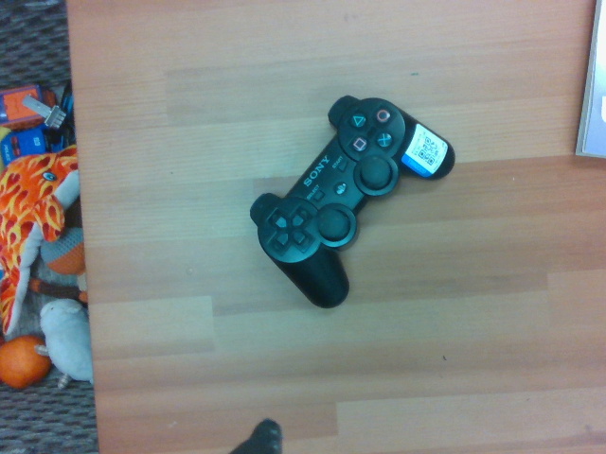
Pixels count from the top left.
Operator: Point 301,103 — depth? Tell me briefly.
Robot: Point 301,103 lies at roughly 430 mm from the camera.
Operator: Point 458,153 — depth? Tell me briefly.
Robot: Point 458,153 lies at roughly 424 mm from the camera.
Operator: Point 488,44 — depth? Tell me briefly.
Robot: Point 488,44 lies at roughly 424 mm from the camera.
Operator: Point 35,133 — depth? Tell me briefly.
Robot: Point 35,133 lies at roughly 859 mm from the camera.
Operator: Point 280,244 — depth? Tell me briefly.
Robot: Point 280,244 lies at roughly 388 mm from the camera.
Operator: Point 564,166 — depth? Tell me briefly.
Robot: Point 564,166 lies at roughly 422 mm from the camera.
